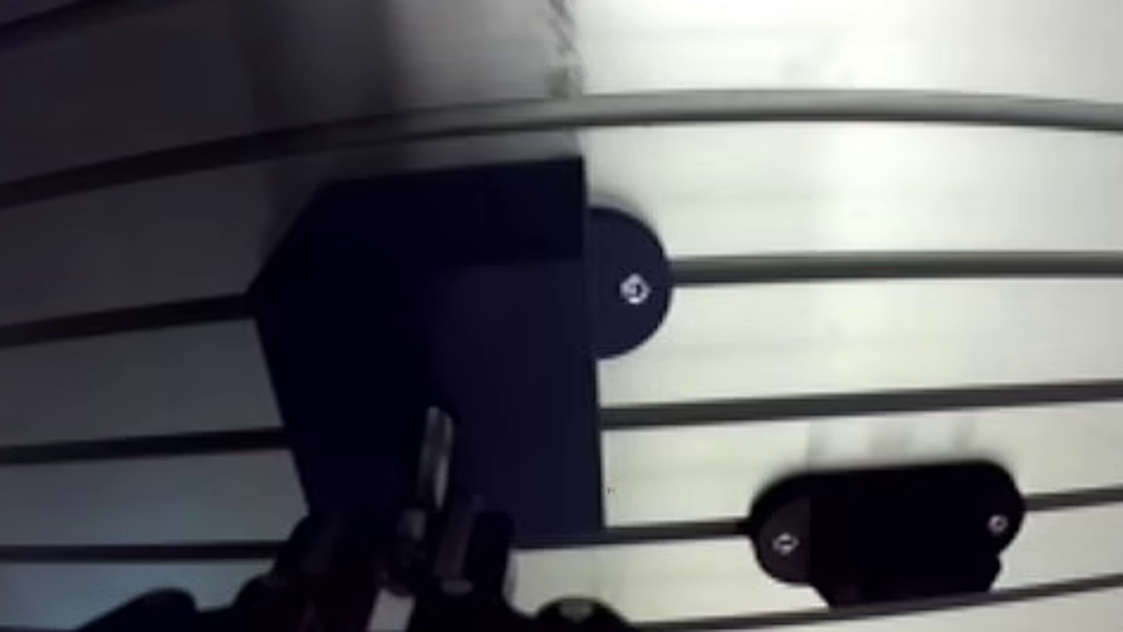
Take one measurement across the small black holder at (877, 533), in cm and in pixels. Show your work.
True size ≈ 4.5 cm
Edge pixels: (881, 469), (892, 600)
Size in pixels = sqrt((892 - 881)^2 + (600 - 469)^2) = 131 px
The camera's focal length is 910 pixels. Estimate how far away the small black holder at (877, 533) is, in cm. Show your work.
Distance from the camera = focal length * true size / size in pixels = 910 * 4.5 / 131 = 31.3 cm
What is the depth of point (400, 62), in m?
0.225
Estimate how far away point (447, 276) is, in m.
0.187
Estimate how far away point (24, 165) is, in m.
0.235
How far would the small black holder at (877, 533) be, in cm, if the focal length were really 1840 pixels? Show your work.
Distance from the camera = focal length * true size / size in pixels = 1840 * 4.5 / 131 = 63.2 cm
